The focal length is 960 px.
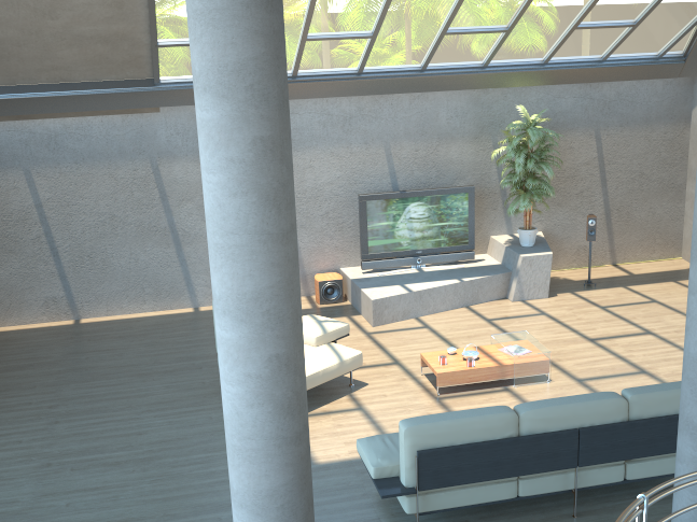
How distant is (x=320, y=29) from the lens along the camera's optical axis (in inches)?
396

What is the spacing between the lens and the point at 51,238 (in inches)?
477

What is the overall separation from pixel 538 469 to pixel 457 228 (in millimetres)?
6181

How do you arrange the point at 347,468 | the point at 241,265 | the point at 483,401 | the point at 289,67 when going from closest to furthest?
the point at 241,265 < the point at 347,468 < the point at 483,401 < the point at 289,67

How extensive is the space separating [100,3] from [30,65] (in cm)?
144

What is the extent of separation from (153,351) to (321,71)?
12.4 ft

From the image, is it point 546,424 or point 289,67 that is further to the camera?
point 289,67

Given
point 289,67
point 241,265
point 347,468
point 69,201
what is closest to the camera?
point 241,265

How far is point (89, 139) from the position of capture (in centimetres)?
1194

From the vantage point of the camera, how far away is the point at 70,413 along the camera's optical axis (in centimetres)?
948

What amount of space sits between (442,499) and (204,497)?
203cm

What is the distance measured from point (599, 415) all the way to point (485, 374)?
8.55ft

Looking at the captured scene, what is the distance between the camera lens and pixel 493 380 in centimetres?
959

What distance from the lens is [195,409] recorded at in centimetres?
945

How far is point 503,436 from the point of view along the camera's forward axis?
22.5ft

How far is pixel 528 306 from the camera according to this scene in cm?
1218

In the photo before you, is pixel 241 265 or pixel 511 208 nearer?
pixel 241 265

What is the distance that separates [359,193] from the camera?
42.1 ft

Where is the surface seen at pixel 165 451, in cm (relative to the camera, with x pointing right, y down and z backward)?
(-165, 172, -857)

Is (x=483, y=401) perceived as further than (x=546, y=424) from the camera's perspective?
Yes

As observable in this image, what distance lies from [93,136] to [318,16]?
367cm

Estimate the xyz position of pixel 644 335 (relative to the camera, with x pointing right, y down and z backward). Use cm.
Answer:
(344, 86, -1095)

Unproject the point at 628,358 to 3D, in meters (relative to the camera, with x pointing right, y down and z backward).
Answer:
(3.05, 1.06, -10.25)
